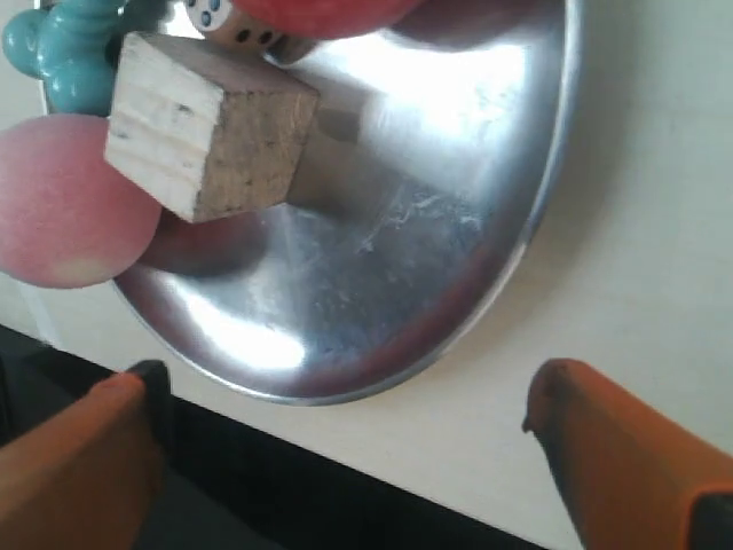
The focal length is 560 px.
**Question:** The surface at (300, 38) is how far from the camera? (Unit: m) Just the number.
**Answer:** 0.221

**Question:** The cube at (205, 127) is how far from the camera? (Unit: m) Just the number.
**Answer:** 0.187

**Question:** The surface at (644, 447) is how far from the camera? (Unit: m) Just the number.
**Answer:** 0.085

